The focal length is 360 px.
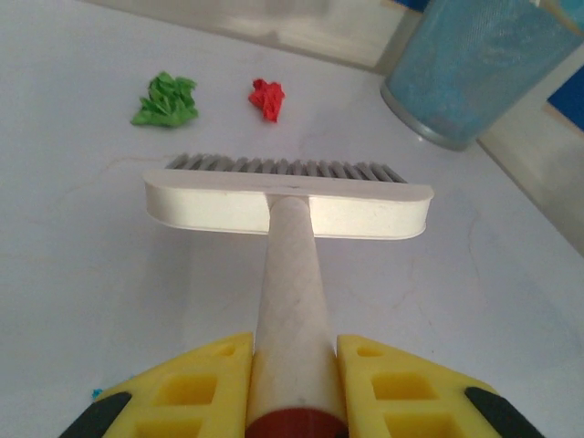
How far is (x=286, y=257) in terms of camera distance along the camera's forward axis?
12.5 cm

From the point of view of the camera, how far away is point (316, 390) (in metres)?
0.073

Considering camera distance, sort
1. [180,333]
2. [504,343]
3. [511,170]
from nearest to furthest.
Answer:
[180,333]
[504,343]
[511,170]

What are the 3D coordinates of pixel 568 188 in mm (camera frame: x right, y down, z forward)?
(522, -57, 673)

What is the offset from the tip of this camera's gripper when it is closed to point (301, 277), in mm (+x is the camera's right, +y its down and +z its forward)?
(1, -16, 20)

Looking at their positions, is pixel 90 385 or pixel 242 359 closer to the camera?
pixel 242 359

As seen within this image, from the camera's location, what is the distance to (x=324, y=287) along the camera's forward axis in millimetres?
325

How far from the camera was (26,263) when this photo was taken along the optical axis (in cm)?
23.2

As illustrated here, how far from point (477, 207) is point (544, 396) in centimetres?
28.4

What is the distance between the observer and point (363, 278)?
35.3 centimetres

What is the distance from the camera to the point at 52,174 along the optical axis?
0.924ft

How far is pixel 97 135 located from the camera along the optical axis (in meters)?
0.327

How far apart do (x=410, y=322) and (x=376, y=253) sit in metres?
0.080

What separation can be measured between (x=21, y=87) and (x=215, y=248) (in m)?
0.236

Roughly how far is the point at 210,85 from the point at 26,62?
19.2 centimetres

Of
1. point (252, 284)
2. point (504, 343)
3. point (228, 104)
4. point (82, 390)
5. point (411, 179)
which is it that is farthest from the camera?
point (411, 179)

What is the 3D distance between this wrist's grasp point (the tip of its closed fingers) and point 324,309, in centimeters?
1.6

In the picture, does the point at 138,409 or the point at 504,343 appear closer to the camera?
the point at 138,409

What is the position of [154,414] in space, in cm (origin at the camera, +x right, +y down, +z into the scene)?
(-2.4, 3.4, 6.1)

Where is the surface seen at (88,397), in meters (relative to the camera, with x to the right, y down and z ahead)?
(-0.115, 0.101, 0.201)

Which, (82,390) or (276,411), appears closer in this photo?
(276,411)

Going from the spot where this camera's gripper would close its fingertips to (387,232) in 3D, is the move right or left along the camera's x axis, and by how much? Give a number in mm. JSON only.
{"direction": "right", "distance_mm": 48}

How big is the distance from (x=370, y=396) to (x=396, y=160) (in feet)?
1.685

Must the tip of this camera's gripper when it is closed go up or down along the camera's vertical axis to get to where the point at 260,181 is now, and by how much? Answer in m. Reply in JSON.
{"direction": "up", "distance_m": 0.054}

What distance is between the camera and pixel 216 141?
393mm

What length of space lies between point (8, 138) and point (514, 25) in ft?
1.993

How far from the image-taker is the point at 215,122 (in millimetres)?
414
